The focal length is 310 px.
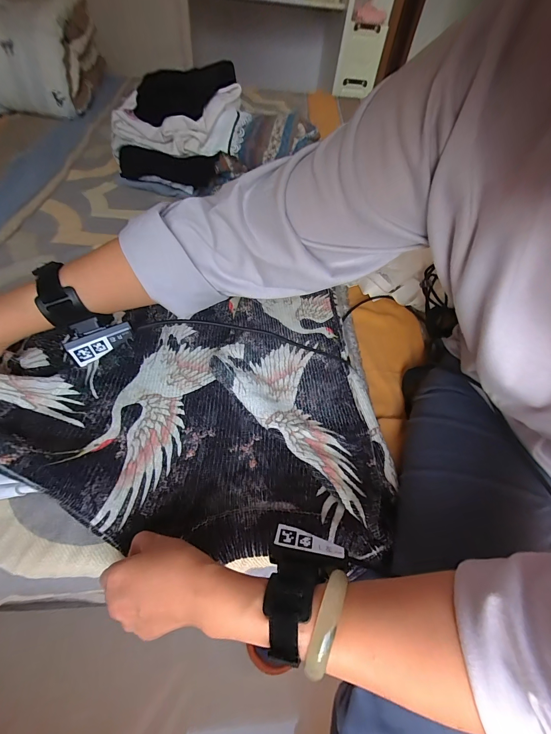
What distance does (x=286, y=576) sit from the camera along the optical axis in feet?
0.811

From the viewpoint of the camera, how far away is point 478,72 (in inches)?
5.73

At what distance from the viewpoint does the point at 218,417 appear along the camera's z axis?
1.444 ft

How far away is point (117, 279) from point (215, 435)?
0.228 meters

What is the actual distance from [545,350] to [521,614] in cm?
17.5

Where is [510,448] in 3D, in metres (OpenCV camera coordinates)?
(0.247, 0.086, 0.326)

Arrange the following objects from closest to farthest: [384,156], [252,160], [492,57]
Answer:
[492,57] < [384,156] < [252,160]

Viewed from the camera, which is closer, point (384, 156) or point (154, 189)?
point (384, 156)

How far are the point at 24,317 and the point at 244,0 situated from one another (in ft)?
7.990

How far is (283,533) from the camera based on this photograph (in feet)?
0.941

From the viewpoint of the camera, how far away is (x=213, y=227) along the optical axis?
26.5 cm

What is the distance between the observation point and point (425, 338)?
1.913 ft

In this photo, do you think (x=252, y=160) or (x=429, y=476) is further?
(x=252, y=160)

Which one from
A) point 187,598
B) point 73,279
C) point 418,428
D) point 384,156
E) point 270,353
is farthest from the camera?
point 270,353

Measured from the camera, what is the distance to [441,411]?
1.266 ft

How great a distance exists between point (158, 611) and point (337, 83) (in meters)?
2.109

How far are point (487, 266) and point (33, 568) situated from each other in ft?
1.643

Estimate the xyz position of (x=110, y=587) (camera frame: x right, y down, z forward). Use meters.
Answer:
(-0.142, 0.190, 0.267)

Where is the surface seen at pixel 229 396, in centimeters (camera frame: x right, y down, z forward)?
(-6.9, 4.4, 46.1)

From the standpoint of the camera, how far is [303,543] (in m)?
0.279

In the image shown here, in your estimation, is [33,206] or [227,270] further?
[33,206]

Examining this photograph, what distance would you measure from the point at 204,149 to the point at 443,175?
28.78 inches

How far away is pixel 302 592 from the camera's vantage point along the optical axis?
226mm
